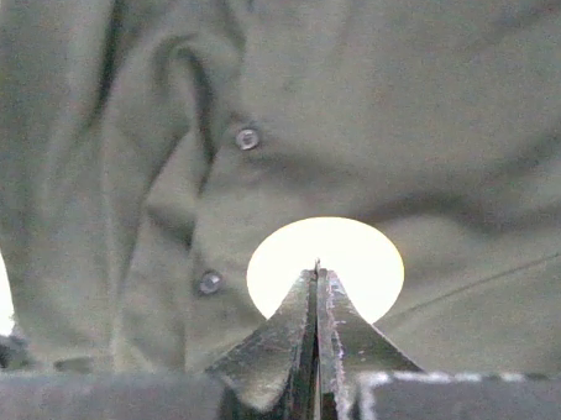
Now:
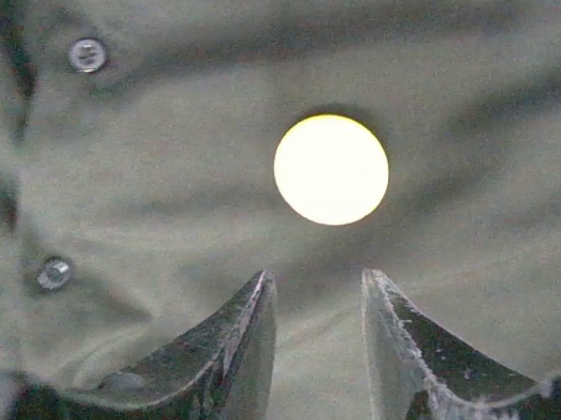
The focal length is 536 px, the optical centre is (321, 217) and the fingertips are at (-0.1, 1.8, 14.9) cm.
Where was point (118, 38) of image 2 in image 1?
[267, 129]
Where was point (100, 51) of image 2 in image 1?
[255, 136]
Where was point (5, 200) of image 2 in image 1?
[186, 231]
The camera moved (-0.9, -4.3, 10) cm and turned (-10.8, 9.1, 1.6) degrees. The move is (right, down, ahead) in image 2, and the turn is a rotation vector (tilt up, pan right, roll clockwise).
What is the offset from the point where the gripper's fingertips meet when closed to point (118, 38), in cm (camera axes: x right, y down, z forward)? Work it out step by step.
Match in image 1: (267, 129)
Lens distortion: small
Without the rotation = (267, 129) rotated by (10.8, -9.1, -1.6) degrees = (169, 19)
Parallax in x = 169 − 118 = 51 px
Pixels from centre = 169 − 321 = -152 px
Depth = (focal length × move right − pixels from centre × move ahead) ÷ parallax = (536 × (-0.9) − (-152) × 10) ÷ 51 = (-482.4 − (-1520)) ÷ 51 = 1037.6 ÷ 51 = 20.3 cm
Right of the camera = (x − centre x) × depth ÷ focal length = (118 − 321) × 20.3 ÷ 536 = -7.7 cm
Down from the camera = (y − centre y) × depth ÷ focal length = (38 − 217) × 20.3 ÷ 536 = -6.8 cm
From the fingertips = (right, down, depth) − fingertips = (-7.7, -6.8, 20.3) − (-0.1, 1.8, 14.9) = (-7.6, -8.6, 5.4) cm
Between the fingers? no
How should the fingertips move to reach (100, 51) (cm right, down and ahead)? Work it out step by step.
Match in image 1: (255, 136)
Lens distortion: small
Without the rotation = (255, 136) rotated by (10.8, -9.1, -1.6) degrees = (156, 27)
Parallax in x = 156 − 100 = 56 px
Pixels from centre = 156 − 321 = -165 px
Depth = (focal length × move right − pixels from centre × move ahead) ÷ parallax = (536 × (-0.9) − (-165) × 10) ÷ 56 = (-482.4 − (-1650)) ÷ 56 = 1167.6 ÷ 56 = 20.8 cm
Right of the camera = (x − centre x) × depth ÷ focal length = (100 − 321) × 20.8 ÷ 536 = -8.6 cm
Down from the camera = (y − centre y) × depth ÷ focal length = (51 − 217) × 20.8 ÷ 536 = -6.4 cm
From the fingertips = (right, down, depth) − fingertips = (-8.6, -6.4, 20.8) − (-0.1, 1.8, 14.9) = (-8.5, -8.2, 5.9) cm
Between the fingers? no
